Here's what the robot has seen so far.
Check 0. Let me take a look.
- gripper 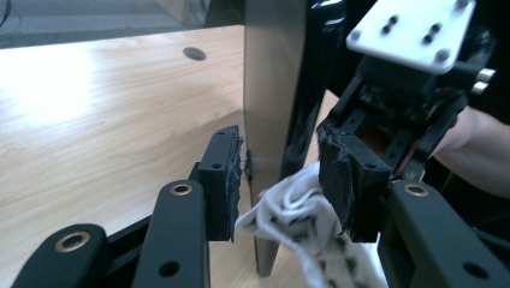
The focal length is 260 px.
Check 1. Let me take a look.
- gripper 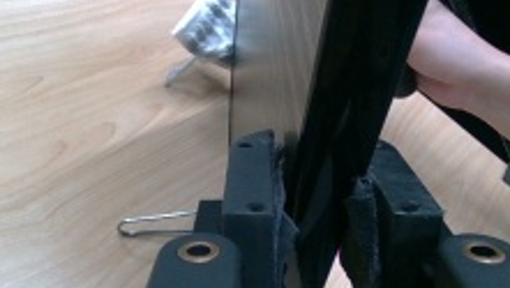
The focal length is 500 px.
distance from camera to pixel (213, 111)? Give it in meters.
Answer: From the viewpoint of this photo, pixel (213, 111) is 0.43 m away.
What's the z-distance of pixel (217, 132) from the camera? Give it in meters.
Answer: Pixel (217, 132) is at a depth of 0.42 m.
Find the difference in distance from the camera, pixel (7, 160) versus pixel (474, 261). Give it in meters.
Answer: The extra depth of pixel (7, 160) over pixel (474, 261) is 0.25 m.
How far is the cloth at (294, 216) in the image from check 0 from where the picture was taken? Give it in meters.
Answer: The range from the camera to the cloth at (294, 216) in the image from check 0 is 0.12 m.
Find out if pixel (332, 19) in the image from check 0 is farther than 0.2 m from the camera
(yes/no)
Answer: No.
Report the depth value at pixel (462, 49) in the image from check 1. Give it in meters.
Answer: Pixel (462, 49) in the image from check 1 lies at roughly 0.41 m from the camera.
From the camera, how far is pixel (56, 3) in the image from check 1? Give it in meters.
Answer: The camera sees pixel (56, 3) in the image from check 1 at a depth of 0.45 m.
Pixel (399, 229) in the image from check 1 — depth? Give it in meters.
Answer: The distance from the camera to pixel (399, 229) in the image from check 1 is 0.08 m.
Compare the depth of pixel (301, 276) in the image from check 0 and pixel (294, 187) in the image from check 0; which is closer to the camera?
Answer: Of pixel (301, 276) in the image from check 0 and pixel (294, 187) in the image from check 0, the camera is closer to pixel (294, 187) in the image from check 0.
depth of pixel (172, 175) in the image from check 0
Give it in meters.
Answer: Seen from the camera, pixel (172, 175) in the image from check 0 lies at a depth of 0.34 m.
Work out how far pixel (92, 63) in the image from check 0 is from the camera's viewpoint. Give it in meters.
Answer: Pixel (92, 63) in the image from check 0 is at a depth of 0.43 m.
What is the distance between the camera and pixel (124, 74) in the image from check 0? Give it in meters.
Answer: From the lens, pixel (124, 74) in the image from check 0 is about 0.44 m away.
